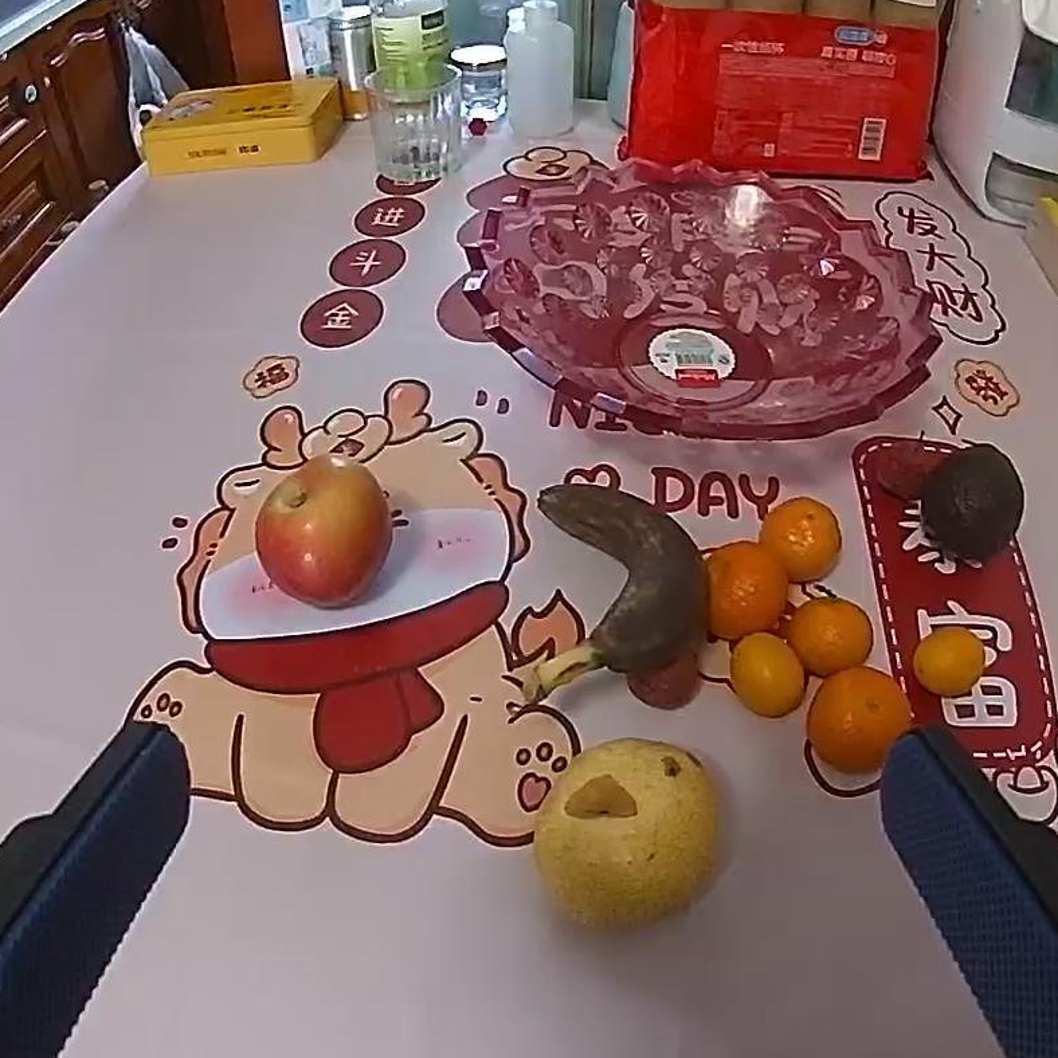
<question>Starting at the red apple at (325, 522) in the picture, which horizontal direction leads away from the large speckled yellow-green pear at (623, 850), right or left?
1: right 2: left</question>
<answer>2</answer>
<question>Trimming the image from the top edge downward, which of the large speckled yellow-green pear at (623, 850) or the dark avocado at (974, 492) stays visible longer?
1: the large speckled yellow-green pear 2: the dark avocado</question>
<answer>1</answer>
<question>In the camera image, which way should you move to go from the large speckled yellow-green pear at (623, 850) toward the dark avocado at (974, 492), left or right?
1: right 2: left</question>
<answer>1</answer>
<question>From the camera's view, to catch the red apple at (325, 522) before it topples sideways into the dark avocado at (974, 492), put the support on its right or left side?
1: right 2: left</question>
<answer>1</answer>
